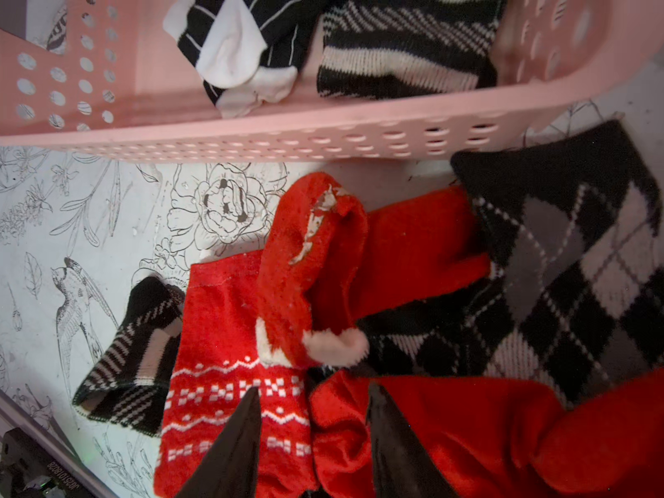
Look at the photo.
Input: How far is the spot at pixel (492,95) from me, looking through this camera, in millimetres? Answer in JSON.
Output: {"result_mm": 70}
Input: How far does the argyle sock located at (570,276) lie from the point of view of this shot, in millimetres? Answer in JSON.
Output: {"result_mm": 117}
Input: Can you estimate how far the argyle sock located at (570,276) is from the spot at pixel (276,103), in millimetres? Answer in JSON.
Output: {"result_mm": 176}
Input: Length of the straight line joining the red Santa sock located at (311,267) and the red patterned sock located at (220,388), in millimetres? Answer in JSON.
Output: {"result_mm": 95}
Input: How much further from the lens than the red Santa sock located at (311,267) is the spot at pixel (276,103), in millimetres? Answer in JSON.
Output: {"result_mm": 73}
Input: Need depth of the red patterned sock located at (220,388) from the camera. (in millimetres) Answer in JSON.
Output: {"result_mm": 151}
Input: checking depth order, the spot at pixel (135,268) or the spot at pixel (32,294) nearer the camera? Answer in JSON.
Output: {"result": "spot at pixel (135,268)"}
